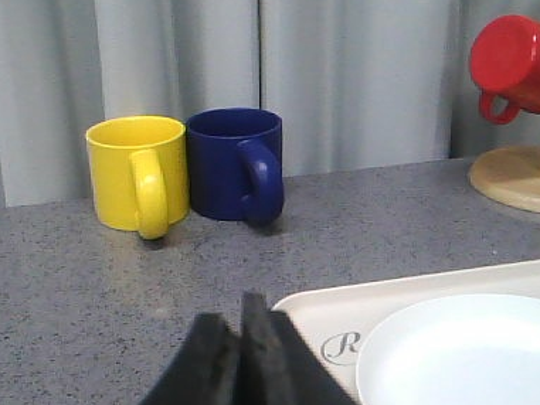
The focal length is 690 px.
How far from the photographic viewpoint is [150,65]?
652mm

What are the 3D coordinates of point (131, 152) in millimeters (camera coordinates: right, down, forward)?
(-116, -42, 577)

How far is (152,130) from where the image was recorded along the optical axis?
2.125 feet

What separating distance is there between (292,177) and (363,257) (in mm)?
180

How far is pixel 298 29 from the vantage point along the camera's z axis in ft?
2.15

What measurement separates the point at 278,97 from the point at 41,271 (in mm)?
275

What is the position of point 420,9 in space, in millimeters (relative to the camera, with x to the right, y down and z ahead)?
(143, -185, 672)

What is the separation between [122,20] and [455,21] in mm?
319

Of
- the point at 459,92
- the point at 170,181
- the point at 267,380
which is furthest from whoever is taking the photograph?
the point at 459,92

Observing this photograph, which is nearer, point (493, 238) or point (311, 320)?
point (311, 320)

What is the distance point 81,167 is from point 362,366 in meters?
0.39

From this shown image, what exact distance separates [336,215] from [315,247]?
0.06 metres

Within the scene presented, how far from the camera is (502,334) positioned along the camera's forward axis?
1.495 ft

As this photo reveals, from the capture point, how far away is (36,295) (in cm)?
52.0

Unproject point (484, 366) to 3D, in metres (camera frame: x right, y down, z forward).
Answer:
(0.130, 0.099, 0.432)

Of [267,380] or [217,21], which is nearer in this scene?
[267,380]

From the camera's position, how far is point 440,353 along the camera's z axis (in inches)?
17.49

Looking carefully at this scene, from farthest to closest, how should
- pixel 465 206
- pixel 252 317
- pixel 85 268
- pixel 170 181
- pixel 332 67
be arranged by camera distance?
1. pixel 332 67
2. pixel 465 206
3. pixel 170 181
4. pixel 85 268
5. pixel 252 317

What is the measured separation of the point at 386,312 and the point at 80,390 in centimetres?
21.0

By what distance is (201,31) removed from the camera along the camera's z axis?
0.65m

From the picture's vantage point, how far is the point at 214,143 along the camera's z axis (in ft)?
1.96

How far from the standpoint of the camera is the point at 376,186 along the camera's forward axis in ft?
2.27

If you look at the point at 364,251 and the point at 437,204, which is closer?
the point at 364,251
